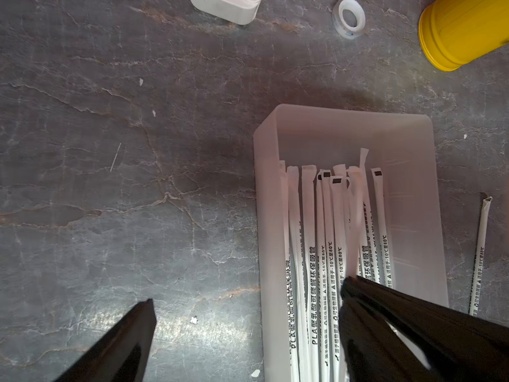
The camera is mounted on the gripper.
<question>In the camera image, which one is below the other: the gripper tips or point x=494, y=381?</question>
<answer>point x=494, y=381</answer>
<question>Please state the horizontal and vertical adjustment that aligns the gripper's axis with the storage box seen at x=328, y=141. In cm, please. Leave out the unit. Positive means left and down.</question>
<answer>[-9.5, -1.9]</answer>
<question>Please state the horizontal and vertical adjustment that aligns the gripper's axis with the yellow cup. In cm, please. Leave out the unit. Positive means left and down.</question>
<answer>[-26.7, -13.3]</answer>
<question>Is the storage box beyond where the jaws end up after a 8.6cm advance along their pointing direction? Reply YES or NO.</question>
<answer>YES</answer>
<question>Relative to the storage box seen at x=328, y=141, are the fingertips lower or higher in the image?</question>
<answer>lower</answer>
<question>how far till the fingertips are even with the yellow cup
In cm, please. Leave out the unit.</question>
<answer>25.0</answer>
